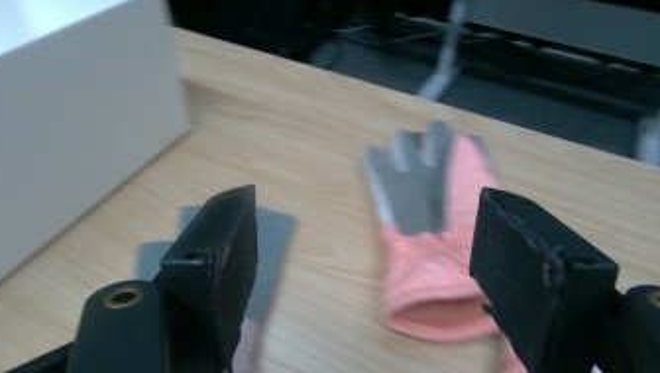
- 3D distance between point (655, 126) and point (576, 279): 166.1 cm
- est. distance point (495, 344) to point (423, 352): 4.9 cm
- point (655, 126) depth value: 137.6 cm
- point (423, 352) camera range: 27.4 cm
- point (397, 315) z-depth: 26.8 cm
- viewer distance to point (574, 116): 152.4 cm
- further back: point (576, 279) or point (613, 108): point (613, 108)
